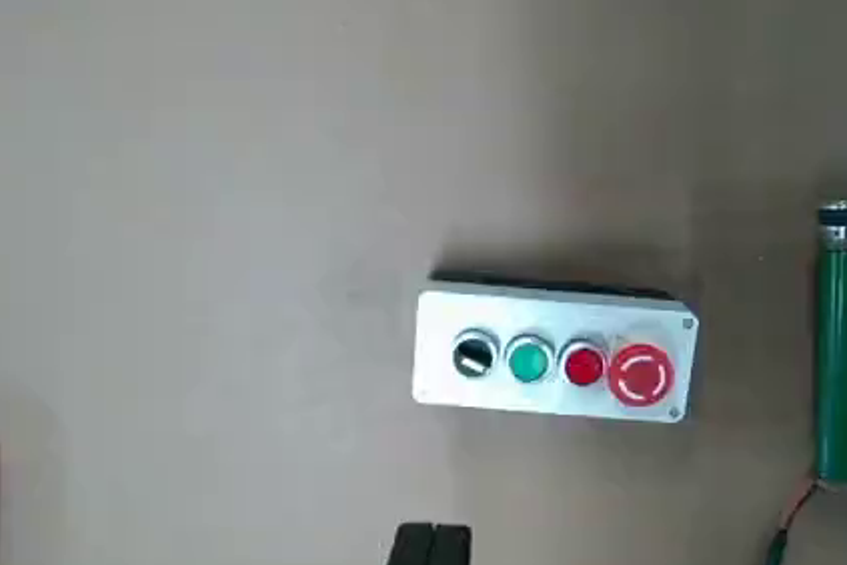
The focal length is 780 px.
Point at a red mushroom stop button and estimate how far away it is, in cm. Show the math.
Position in the image: (641, 377)
Edges: (609, 375), (673, 375)
Apparent size = 673 - 609 = 64 px
True size ≈ 3.8 cm
Distance = focal length * true size / apparent size = 780 * 3.8 / 64 = 46.3 cm
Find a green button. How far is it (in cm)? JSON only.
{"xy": [529, 357], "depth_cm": 46.6}
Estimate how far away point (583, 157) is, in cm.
51.4
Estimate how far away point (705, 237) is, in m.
0.526
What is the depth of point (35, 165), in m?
0.514
